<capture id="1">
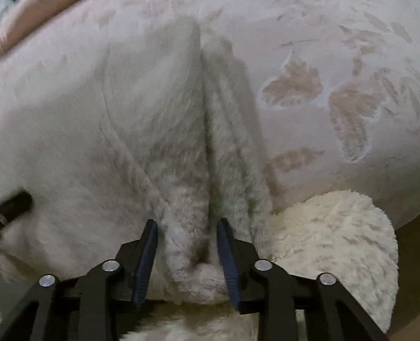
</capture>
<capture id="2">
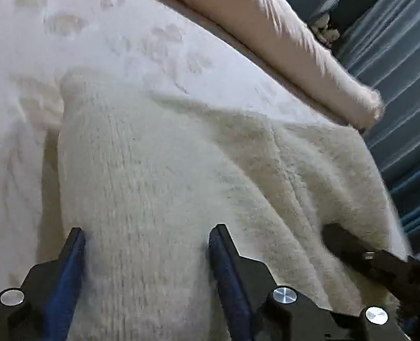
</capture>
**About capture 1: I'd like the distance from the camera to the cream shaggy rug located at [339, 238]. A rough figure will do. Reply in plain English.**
Its depth is about 13 centimeters.

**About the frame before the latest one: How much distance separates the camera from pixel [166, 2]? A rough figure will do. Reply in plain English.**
The camera is 35 centimeters from pixel [166, 2].

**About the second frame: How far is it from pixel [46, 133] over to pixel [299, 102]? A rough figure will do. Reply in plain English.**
I'd say 79 centimeters.

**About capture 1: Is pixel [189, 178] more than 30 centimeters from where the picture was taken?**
Nope.

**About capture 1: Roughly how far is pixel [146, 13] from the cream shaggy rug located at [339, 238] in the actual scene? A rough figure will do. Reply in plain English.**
I get 47 centimeters.

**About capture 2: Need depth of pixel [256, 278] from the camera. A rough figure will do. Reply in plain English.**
9 centimeters from the camera.

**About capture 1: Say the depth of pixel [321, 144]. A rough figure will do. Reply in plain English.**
The camera is 17 centimeters from pixel [321, 144].

